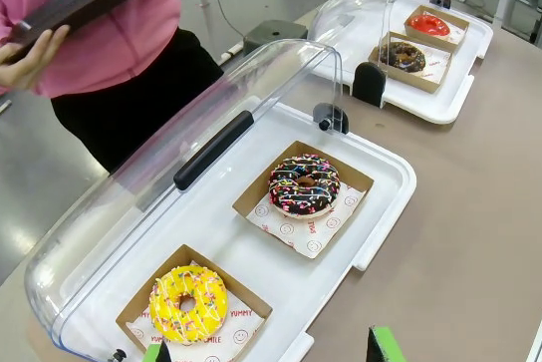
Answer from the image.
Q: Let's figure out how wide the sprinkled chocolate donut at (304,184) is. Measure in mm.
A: Around 91 millimeters, I'd say.
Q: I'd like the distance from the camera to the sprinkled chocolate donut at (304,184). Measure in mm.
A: Close to 456 millimeters.
